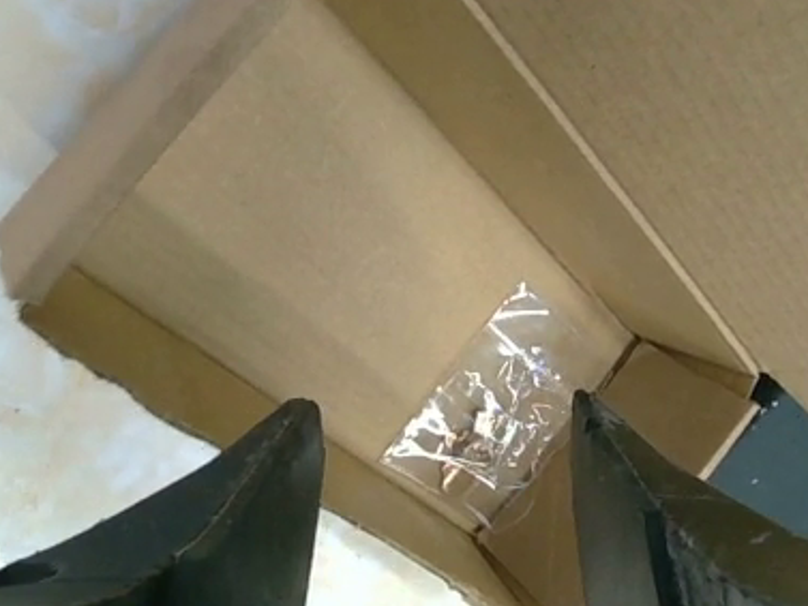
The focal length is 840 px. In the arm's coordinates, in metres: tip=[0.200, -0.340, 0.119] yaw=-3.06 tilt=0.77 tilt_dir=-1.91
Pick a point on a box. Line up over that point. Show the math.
Box: at (652, 63)
Going straight down, the gripper lands at: (319, 319)
Gap right in the picture: about 0.048 m
Gap up in the picture: about 0.064 m
Picture right, in the arm's axes = (cos(yaw), sin(yaw)) = (cos(-3.06), sin(-3.06)) = (-0.997, -0.082)
Picture up, in the arm's axes = (-sin(yaw), cos(yaw)) = (0.082, -0.997)
Move = gap right * picture right + gap up * picture up = 0.048 * (-0.997, -0.082) + 0.064 * (0.082, -0.997) = (-0.043, -0.068) m
Target = tip + move = (0.200, -0.340) + (-0.043, -0.068) = (0.157, -0.408) m
Length of the move = sqrt((-0.043)^2 + (-0.068)^2) = 0.080 m
Lined up before the move (within 0.02 m)? 0.080 >= 0.02, so no
